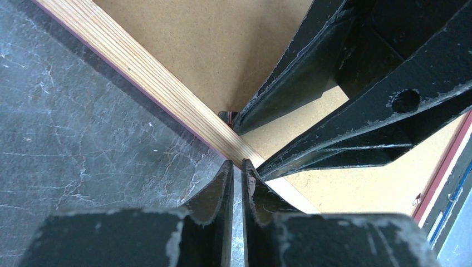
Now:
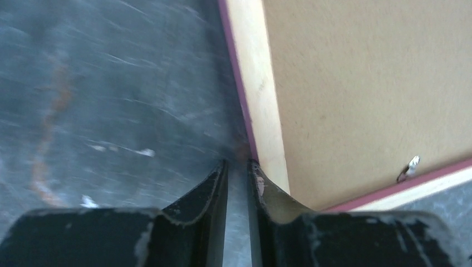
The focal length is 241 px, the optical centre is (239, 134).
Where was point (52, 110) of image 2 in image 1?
out of view
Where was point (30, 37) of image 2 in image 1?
out of view
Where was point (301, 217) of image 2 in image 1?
on the gripper
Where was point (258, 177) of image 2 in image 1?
on the gripper
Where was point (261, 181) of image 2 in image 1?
on the gripper
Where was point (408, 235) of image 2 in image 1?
on the gripper
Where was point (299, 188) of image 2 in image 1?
out of view
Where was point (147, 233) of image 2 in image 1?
on the gripper
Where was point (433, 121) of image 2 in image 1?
hidden
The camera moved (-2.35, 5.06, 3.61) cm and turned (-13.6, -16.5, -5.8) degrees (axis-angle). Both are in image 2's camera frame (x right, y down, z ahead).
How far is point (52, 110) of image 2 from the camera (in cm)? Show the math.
Match in image 1: out of view, so can't triangulate
Estimated depth ≈ 11.5 cm
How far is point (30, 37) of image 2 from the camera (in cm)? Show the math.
Match in image 1: out of view, so can't triangulate
Estimated depth ≈ 10.1 cm
